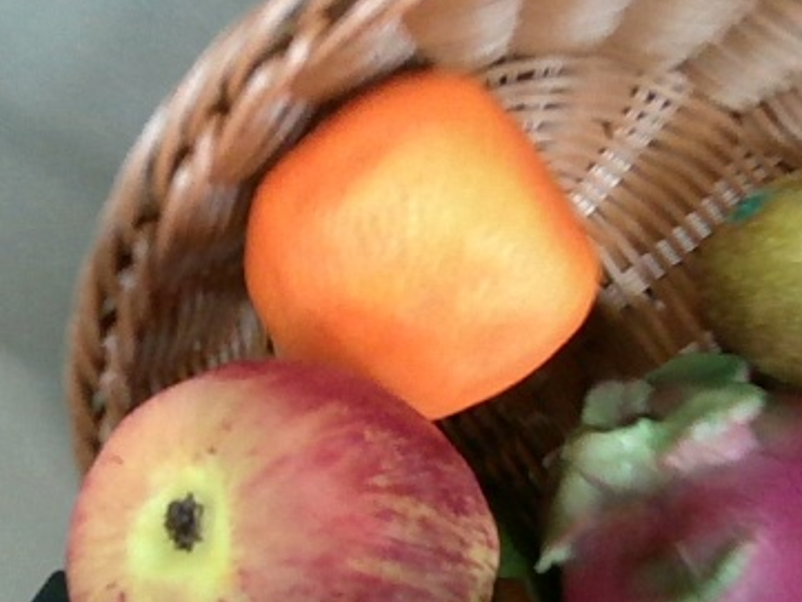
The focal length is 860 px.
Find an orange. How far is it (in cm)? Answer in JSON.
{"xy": [420, 241], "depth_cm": 16.5}
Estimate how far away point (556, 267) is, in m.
0.167
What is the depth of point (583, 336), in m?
0.246
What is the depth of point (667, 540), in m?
0.181
